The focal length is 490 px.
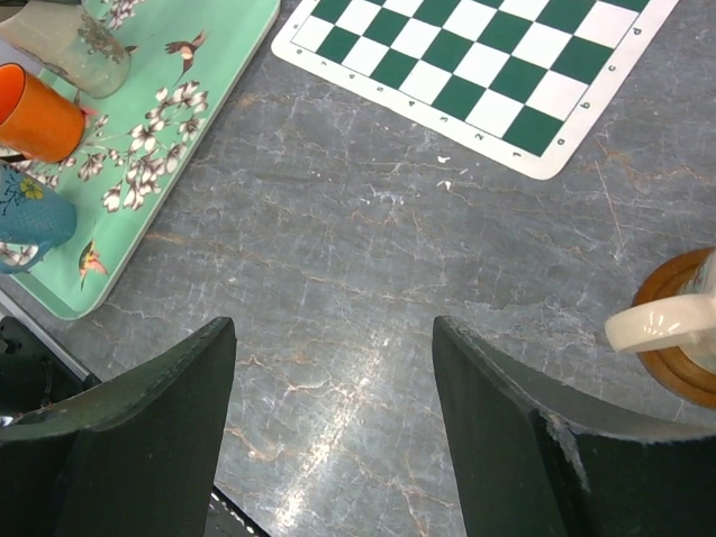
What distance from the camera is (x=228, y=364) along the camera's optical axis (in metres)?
0.135

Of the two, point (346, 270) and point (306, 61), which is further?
point (306, 61)

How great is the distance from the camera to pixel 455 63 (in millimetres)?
451

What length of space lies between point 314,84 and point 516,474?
0.478 m

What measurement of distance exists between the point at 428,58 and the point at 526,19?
91 millimetres

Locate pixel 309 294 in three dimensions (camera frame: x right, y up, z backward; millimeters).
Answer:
(-44, -24, -438)

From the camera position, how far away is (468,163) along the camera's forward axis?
16.67 inches

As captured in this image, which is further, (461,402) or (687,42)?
(687,42)

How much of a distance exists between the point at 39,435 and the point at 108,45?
62.0cm

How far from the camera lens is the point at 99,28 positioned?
53.9 cm

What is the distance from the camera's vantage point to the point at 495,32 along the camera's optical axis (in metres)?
0.447

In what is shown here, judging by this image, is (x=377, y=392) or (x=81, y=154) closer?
(x=377, y=392)

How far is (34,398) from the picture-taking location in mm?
466

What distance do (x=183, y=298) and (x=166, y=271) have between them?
1.54 inches

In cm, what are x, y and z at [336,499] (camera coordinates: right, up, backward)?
(-1.7, -18.4, -38.4)

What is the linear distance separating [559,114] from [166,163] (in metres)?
0.397

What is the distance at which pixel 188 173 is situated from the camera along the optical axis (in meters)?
0.521

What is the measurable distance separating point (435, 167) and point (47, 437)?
40.6 cm

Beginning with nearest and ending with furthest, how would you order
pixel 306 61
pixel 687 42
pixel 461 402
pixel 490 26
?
pixel 461 402 < pixel 687 42 < pixel 490 26 < pixel 306 61

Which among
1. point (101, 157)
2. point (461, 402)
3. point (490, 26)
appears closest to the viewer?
point (461, 402)

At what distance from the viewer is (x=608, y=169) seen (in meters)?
0.386

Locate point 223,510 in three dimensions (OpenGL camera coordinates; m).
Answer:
(-0.116, -0.208, -0.409)

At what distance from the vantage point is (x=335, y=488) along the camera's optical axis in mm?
387
